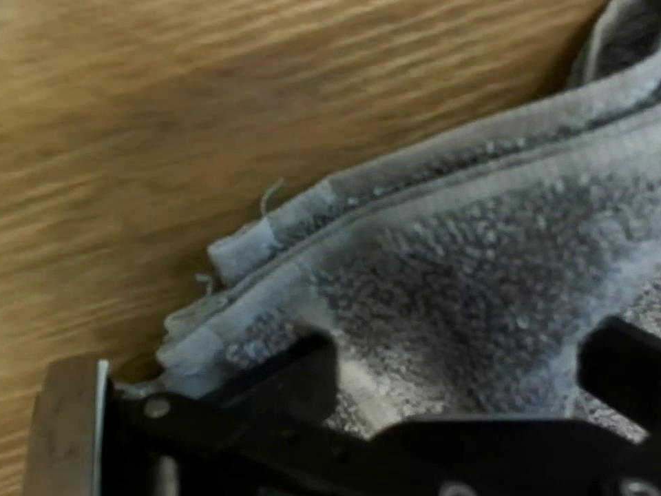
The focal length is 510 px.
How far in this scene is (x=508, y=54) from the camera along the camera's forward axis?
12.8 cm

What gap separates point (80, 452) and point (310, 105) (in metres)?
0.09

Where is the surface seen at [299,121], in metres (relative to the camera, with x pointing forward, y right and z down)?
(0.126, -0.008, -0.031)

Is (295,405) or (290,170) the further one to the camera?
(290,170)

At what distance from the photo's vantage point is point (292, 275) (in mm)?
128

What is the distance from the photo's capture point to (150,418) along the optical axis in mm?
94

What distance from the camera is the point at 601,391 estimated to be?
13.6cm

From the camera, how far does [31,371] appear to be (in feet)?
0.46

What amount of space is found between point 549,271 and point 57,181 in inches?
4.86

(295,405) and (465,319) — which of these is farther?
(465,319)

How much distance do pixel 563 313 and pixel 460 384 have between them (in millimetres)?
35

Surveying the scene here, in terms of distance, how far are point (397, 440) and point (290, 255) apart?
0.195 ft

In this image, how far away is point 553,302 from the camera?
133mm

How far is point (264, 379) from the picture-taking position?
0.11m

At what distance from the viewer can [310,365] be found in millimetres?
127

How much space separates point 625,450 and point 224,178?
0.10 m

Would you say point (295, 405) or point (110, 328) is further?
point (110, 328)

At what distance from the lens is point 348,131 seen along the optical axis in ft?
0.42

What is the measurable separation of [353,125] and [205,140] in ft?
0.12

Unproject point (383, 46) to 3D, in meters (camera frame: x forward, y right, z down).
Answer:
(0.122, 0.013, -0.049)

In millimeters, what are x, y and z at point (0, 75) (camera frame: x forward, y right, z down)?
(112, -71, -37)
